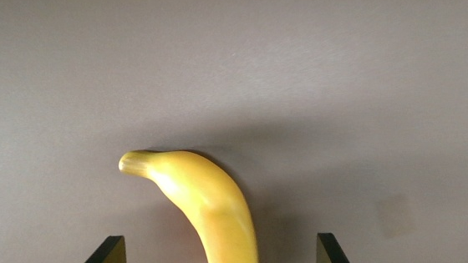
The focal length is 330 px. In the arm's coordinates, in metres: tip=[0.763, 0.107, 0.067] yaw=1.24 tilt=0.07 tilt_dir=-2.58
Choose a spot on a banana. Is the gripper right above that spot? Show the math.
Banana: pixel (221, 229)
Where the gripper would land: (231, 211)
Gap right in the picture ≈ -0.007 m
Gap up in the picture ≈ -0.011 m
Picture right, in the arm's axes = (cos(yaw), sin(yaw)) = (cos(1.24), sin(1.24)) = (0.325, 0.946)
Picture up, in the arm's axes = (-sin(yaw), cos(yaw)) = (-0.946, 0.325)
Move = gap right * picture right + gap up * picture up = -0.007 * (0.325, 0.946) + (-0.011) * (-0.946, 0.325) = (0.008, -0.010) m
Goal = tip + move = (0.763, 0.107) + (0.008, -0.010) = (0.771, 0.097) m
Distance to move = sqrt(0.008^2 + (-0.010)^2) = 0.013 m
Lined up (within 0.02 m)? 0.013 < 0.02, so yes
